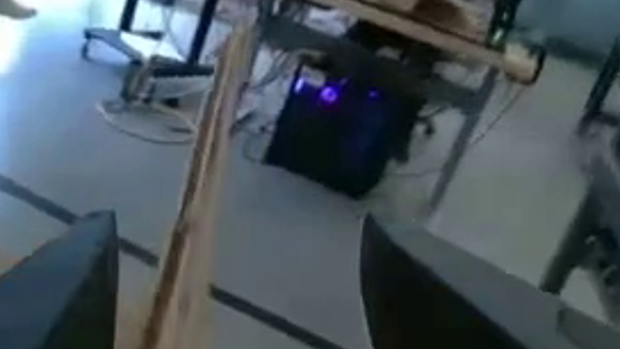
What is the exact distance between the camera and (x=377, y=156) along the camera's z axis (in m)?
3.369

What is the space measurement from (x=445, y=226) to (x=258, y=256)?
0.969 m

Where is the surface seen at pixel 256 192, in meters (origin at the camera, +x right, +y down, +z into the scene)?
(-0.234, 0.072, 3.073)

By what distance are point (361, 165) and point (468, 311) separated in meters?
3.289

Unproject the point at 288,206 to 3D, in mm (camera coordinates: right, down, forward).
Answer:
(-102, 125, 3052)

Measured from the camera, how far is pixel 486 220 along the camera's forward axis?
345.5 cm

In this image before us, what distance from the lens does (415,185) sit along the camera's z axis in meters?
3.616

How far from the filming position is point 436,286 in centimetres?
8.7

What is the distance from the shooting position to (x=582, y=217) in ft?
7.784

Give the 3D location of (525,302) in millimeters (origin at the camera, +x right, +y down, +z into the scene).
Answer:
(21, 13, 81)

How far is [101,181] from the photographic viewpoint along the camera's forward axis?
2618 millimetres

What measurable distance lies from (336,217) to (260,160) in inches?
18.50

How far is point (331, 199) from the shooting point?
3.288 metres

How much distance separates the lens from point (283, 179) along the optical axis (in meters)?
3.305

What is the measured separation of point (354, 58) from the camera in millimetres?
3379
